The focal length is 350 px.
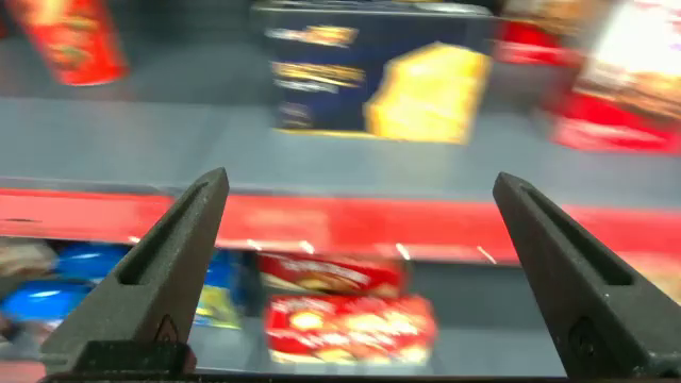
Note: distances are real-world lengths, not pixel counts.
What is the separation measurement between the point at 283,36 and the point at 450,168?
17.1 cm

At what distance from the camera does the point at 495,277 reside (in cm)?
64.9

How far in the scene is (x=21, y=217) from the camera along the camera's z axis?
0.30 meters

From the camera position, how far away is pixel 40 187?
0.28 m

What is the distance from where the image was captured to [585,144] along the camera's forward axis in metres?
0.31

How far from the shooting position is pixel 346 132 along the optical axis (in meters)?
0.32

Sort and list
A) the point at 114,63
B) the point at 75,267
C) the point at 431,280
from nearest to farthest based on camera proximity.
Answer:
the point at 114,63 < the point at 75,267 < the point at 431,280

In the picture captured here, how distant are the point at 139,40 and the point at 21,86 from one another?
15.0cm

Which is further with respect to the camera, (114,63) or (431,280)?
(431,280)

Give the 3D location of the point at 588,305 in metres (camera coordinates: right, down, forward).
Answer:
(0.058, 0.026, 0.080)

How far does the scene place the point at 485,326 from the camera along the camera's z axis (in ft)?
1.93

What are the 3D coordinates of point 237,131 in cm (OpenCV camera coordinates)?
(-9.5, -5.7, 33.0)

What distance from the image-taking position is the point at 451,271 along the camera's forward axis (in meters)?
0.66

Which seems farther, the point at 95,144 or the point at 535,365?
the point at 535,365

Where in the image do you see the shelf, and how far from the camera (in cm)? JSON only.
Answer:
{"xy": [351, 222], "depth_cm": 28.3}

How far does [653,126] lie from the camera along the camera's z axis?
11.31 inches

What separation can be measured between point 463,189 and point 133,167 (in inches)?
10.73

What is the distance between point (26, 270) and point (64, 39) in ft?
1.26
